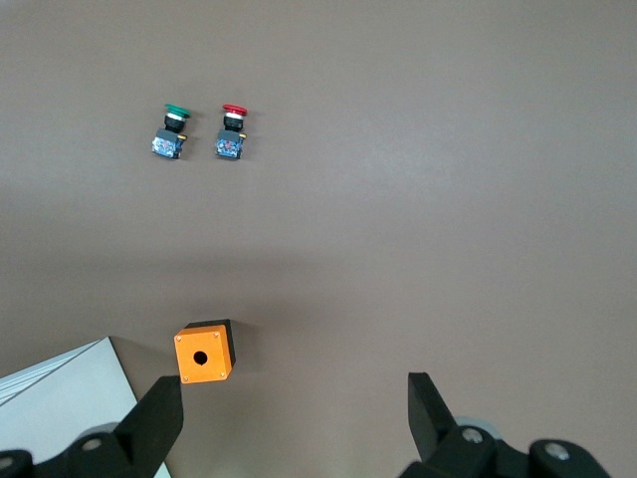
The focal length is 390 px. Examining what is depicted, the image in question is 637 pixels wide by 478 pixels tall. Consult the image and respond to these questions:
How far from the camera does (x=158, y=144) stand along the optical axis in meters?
0.590

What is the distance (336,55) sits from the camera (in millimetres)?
596

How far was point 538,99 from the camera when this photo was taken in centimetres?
59.6

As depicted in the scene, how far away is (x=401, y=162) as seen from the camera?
0.613 meters

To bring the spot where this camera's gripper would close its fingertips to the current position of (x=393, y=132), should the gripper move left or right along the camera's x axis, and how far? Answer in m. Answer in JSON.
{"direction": "right", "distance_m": 0.126}

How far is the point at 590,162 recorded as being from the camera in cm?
60.5

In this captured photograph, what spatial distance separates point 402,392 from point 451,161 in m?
0.394

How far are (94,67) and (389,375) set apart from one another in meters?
0.696

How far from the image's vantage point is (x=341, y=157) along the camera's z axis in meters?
0.614

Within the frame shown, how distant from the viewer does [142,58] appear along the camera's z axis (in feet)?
1.976

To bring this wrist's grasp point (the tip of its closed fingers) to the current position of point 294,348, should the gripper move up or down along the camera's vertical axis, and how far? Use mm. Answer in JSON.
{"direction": "down", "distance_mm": 122}

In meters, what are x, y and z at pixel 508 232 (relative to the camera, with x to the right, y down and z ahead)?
(0.303, -0.013, 0.621)

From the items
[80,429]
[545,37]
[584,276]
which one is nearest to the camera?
[80,429]

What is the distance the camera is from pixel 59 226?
2.082 ft

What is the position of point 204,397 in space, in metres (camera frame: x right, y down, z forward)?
(-0.201, 0.272, 0.664)

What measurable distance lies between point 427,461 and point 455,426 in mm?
22

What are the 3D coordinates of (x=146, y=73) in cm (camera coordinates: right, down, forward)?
(-27.5, -26.5, 60.5)

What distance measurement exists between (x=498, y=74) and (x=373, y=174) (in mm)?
246

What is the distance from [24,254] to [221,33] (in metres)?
0.489

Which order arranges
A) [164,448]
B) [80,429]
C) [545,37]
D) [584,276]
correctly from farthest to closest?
[584,276], [545,37], [80,429], [164,448]

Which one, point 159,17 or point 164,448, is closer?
point 164,448

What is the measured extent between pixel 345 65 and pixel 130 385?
644mm

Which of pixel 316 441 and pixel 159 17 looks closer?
pixel 159 17

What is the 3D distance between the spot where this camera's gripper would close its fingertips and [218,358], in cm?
46.6

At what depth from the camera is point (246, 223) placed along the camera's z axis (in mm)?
629

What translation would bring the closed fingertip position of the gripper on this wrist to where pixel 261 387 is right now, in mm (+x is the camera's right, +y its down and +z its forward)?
(-92, 193, 496)

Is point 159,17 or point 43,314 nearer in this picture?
point 159,17
